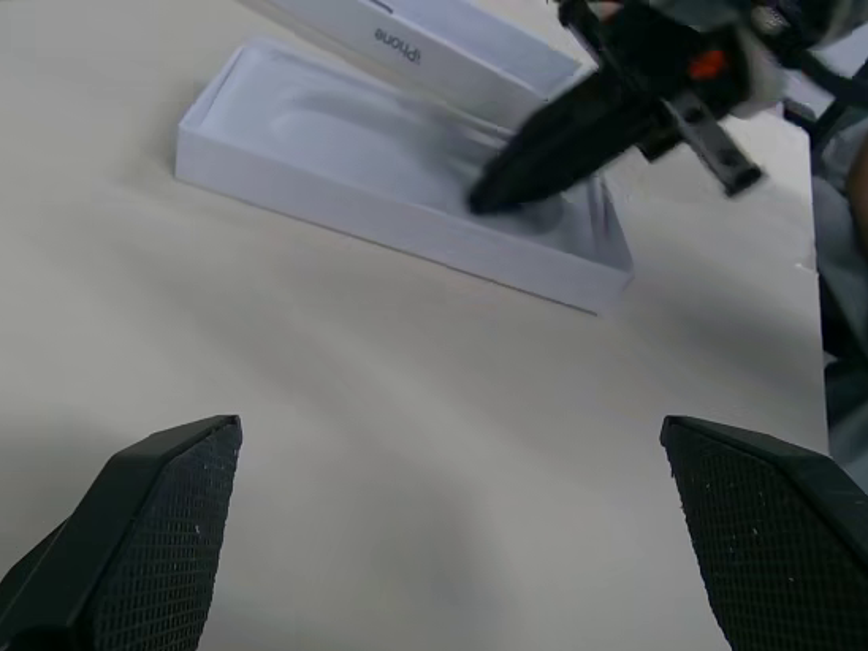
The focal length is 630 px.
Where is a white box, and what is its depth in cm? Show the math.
Position in the image: (303, 138)
Edge pixels: (199, 101), (626, 244)
Span in pixels = √((626 − 199)² + (244 − 101)²) = 450 px
True span ≈ 17.6 cm
Depth = focal length × true span / span in pixels = 630 × 17.6 / 450 = 24.6 cm
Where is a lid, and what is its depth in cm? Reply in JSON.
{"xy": [468, 56], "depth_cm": 32.6}
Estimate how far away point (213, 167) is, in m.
0.207
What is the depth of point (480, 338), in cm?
21.0
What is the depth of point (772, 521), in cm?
7.3
